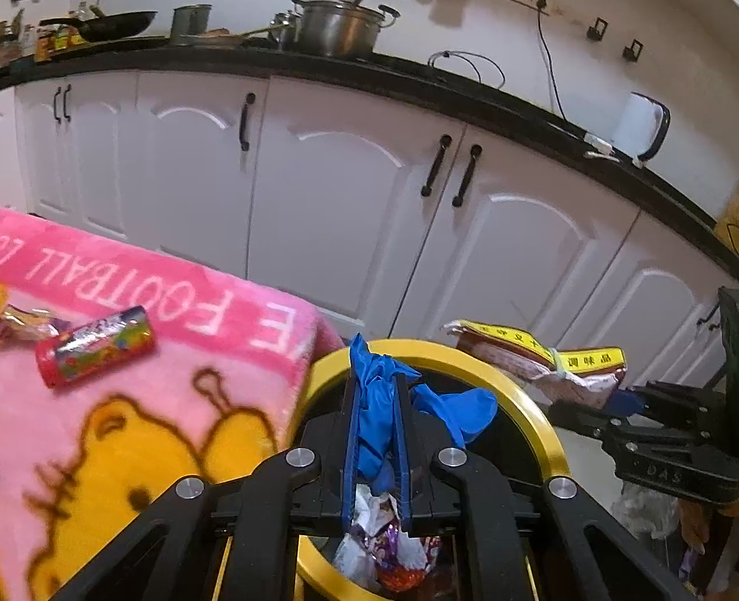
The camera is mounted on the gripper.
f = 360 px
What is the depth separation between the yellow-rimmed bin at x=539, y=435 and the spot at pixel x=188, y=233, the farther of the two in cm?
Around 54.7 cm.
Distance of the pink cartoon blanket at x=101, y=418 relative to the yellow-rimmed bin at x=539, y=435 in cm?
Around 36.5 cm.
How far is the red snack tube at x=95, y=346 from me, looking through this camera in cm?
Around 17.8 cm.
Say the depth of the pink cartoon blanket at x=101, y=418. I need it in cm.
Around 16.6 cm.
Which is further off, the spot at pixel x=402, y=449 or the spot at pixel x=378, y=91?
The spot at pixel x=378, y=91.
Need depth of the spot at pixel x=441, y=307 from the camera. I need it in cm.
Around 79.7 cm.
